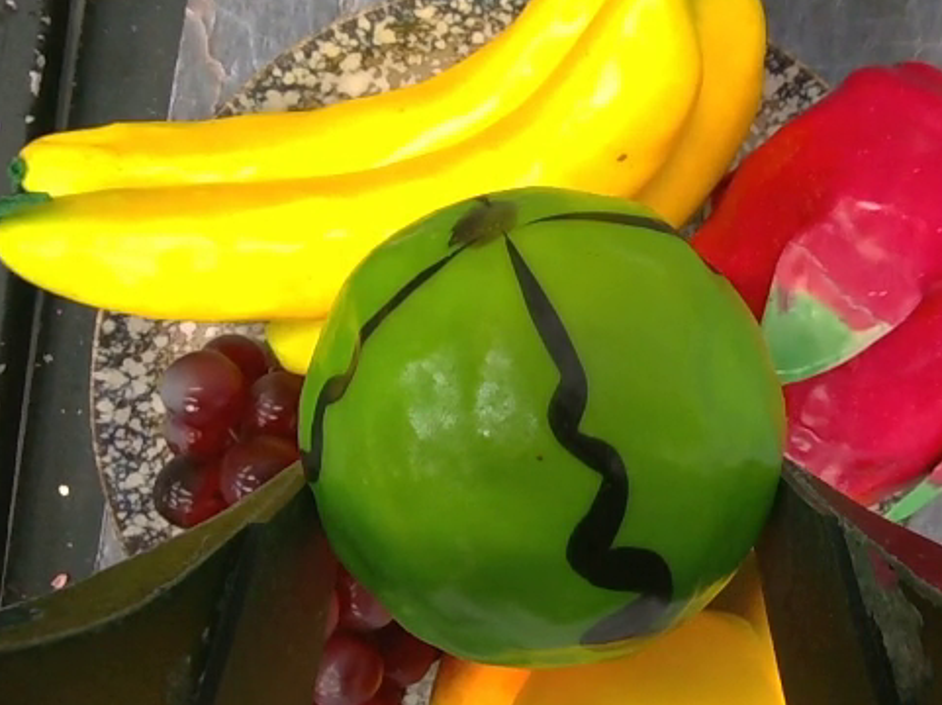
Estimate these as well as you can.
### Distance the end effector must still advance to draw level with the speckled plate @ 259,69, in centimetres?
Approx. 13.3 centimetres.

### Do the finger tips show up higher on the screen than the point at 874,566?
Yes.

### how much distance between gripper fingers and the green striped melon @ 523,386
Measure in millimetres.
About 50 millimetres straight-line.

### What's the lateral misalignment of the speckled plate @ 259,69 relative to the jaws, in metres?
Should be 0.086 metres to the left.

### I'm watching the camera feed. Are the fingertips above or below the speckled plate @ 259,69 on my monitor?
In the photo, the fingertips are below the speckled plate @ 259,69.

